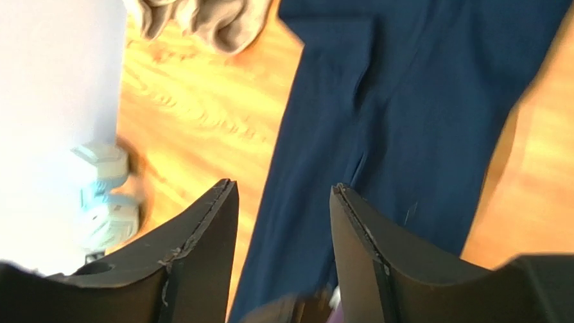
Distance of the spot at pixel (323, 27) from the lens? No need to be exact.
40 cm
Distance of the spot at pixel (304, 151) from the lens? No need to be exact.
43 cm
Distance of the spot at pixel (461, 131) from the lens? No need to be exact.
32 cm
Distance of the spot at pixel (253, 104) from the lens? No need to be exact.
48 cm
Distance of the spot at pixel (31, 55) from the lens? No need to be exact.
65 cm
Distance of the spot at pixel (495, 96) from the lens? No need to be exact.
30 cm
